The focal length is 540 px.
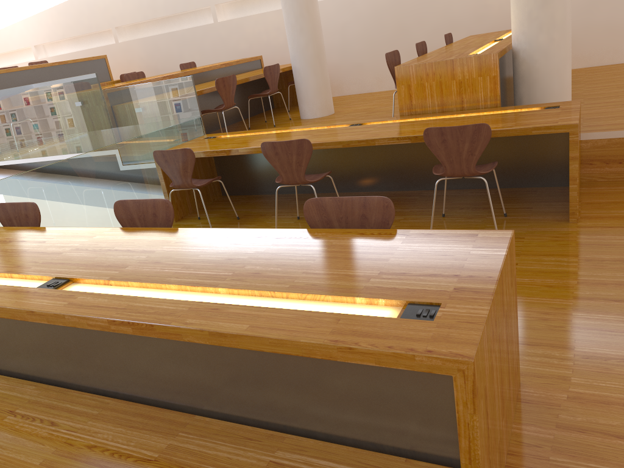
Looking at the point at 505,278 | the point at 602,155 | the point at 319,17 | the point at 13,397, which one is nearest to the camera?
the point at 505,278

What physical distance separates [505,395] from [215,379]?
87 cm

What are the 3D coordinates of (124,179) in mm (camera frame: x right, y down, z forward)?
(-1511, -440, 4358)

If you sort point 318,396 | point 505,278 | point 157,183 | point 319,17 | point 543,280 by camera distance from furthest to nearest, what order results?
point 319,17
point 157,183
point 543,280
point 505,278
point 318,396

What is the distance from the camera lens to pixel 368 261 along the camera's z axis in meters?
1.74

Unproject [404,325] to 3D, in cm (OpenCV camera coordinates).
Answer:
(23, 23, 134)

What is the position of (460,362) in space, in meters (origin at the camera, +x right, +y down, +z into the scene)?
(0.33, 0.28, 1.18)

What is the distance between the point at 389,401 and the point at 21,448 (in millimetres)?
1144

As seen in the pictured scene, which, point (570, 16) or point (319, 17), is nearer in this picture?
point (570, 16)

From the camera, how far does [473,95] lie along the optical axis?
13.1 ft

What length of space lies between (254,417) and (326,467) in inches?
11.4

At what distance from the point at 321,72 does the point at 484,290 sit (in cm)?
538

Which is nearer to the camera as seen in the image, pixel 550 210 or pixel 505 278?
pixel 505 278

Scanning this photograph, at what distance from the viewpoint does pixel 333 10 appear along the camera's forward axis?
7.85 m

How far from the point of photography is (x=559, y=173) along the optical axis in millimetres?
3886

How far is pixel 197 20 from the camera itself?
9.12m

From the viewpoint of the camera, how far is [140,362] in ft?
5.58

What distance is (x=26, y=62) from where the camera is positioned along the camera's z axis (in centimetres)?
1089

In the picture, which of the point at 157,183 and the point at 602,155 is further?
the point at 157,183

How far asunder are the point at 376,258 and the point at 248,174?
11.3 ft

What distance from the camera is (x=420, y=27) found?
744 cm

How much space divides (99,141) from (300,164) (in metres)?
2.97

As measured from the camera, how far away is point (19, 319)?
6.17 ft
